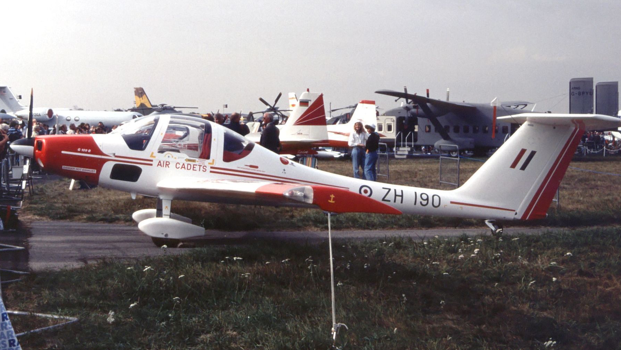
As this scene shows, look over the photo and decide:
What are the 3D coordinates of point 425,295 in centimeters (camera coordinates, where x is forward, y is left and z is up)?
(523, -118, -124)

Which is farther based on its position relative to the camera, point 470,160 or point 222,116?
point 470,160

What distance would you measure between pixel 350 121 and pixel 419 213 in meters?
19.2

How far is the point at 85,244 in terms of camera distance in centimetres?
776

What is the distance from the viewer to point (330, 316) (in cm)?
457

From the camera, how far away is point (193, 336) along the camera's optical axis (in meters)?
4.15

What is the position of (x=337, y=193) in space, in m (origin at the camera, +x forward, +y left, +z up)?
(5.57, -0.30, -0.21)

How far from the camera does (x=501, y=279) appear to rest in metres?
5.75

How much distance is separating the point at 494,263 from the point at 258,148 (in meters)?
4.14

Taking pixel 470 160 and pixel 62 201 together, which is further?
pixel 470 160

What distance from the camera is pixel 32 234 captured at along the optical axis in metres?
8.45

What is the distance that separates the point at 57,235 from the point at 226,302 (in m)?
4.85

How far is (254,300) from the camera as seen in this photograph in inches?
196

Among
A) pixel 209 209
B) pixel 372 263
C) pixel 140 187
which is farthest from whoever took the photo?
pixel 209 209

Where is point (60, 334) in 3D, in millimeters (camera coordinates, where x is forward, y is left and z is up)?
(4026, 1956, -1254)

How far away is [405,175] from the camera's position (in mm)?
18272

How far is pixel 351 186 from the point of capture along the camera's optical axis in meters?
8.02

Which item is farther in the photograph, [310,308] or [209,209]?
[209,209]

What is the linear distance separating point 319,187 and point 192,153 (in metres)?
3.19

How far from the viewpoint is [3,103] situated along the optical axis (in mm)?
44242

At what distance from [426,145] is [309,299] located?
28333mm

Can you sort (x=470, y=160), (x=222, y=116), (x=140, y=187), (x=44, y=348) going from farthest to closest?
(x=470, y=160)
(x=222, y=116)
(x=140, y=187)
(x=44, y=348)

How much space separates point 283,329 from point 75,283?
2.47 metres
